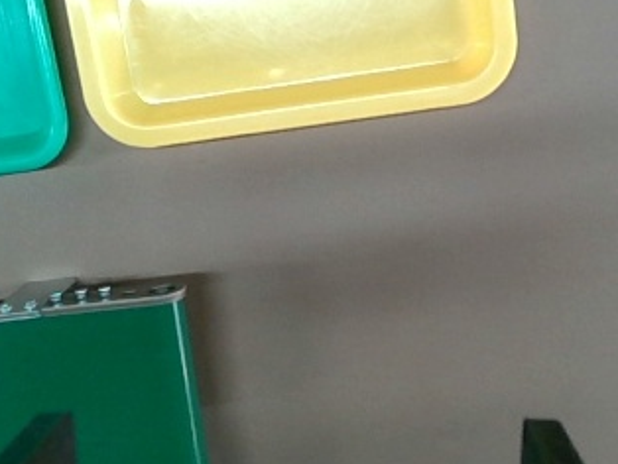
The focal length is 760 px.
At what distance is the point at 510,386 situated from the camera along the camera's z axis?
1.720 feet

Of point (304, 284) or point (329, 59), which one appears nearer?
point (329, 59)

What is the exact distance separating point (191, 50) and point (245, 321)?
0.598 ft

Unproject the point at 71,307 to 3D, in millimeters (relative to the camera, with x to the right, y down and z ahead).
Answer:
(-137, 43, 455)

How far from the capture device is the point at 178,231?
0.508 metres

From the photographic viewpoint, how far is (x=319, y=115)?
1.527 feet

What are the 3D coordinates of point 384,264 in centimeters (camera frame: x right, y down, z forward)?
(5.1, 2.1, 50.7)

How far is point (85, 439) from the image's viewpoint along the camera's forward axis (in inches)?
18.67

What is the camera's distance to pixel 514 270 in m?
0.504

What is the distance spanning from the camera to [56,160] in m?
0.500

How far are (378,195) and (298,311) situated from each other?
9.5cm

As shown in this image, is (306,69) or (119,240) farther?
(119,240)

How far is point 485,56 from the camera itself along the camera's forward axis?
45.5 centimetres

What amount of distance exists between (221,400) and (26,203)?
0.185 meters

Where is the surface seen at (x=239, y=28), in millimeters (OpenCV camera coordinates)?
(-44, -129, 474)

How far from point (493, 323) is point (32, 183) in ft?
1.042

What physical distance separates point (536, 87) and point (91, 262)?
312 millimetres

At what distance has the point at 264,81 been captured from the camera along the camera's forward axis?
1.583ft

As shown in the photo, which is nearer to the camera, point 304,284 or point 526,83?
point 526,83

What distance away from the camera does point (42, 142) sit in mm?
480

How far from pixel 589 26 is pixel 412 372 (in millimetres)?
256
